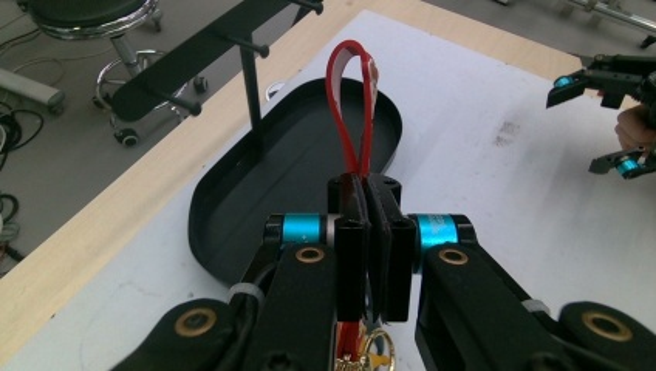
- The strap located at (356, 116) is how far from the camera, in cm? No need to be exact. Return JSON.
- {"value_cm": 44}
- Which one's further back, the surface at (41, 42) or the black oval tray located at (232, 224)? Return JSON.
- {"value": "surface at (41, 42)"}
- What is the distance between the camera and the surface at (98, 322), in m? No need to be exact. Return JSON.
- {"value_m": 0.30}
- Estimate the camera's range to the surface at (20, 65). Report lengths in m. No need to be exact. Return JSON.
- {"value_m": 1.35}
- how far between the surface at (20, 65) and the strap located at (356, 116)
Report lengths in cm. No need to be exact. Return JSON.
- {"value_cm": 162}
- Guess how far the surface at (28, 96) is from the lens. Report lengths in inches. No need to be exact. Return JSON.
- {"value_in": 47}
